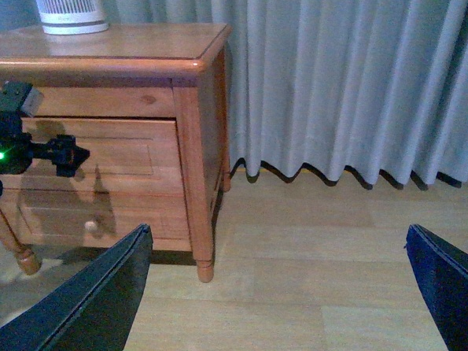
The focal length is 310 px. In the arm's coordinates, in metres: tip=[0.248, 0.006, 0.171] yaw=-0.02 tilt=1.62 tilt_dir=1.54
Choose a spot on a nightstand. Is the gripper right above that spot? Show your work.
Nightstand: at (193, 68)
Spot straight below the gripper: below the image
Gap right in the image ~ -0.092 m
Gap up in the image ~ 0.380 m
Image right, in the arm's axes = (cos(yaw), sin(yaw)) = (cos(-0.02), sin(-0.02)) = (1.000, -0.020)
Image up, in the arm's axes = (-sin(yaw), cos(yaw)) = (0.020, 1.000)
Move = gap right * image right + gap up * image up = -0.092 * (1.000, -0.020) + 0.380 * (0.020, 1.000) = (-0.084, 0.382) m
Target = tip + move = (0.248, 0.006) + (-0.084, 0.382) = (0.164, 0.388) m
Length of the move = sqrt((-0.084)**2 + 0.382**2) = 0.391 m
Lined up (within 0.02 m)? 0.391 >= 0.02, so no
